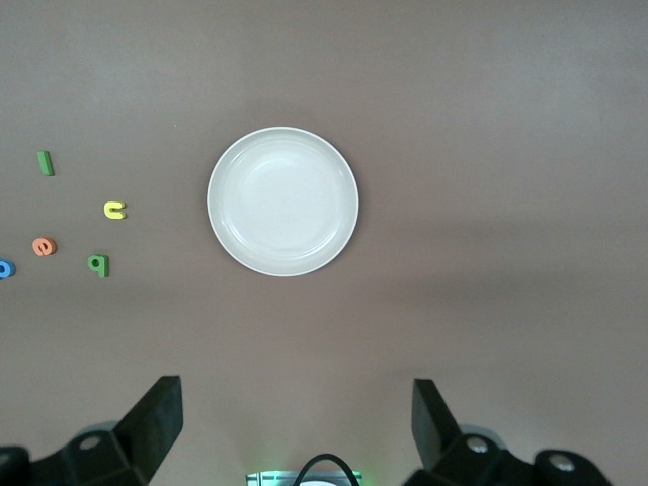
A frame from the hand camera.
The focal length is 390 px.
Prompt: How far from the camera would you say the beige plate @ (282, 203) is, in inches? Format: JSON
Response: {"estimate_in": 21.0}

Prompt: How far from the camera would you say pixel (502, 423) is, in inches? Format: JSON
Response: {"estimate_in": 25.0}

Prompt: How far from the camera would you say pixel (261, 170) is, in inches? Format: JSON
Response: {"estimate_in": 20.6}

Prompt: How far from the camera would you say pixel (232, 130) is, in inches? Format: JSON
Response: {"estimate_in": 20.1}

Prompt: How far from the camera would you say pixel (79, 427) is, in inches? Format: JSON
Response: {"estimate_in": 24.7}

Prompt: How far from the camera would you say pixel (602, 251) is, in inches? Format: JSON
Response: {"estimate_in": 22.2}

